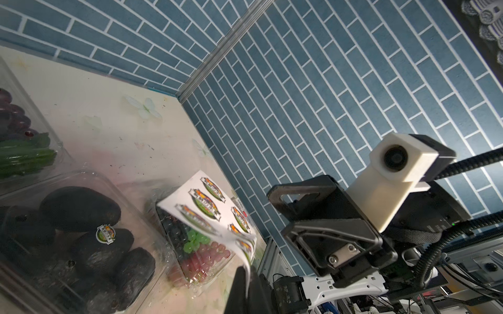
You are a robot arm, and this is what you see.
- Could you estimate how far the sticker located at <105, 232> is from the fingertips of the gripper? No need to be exact.
- 22 cm.
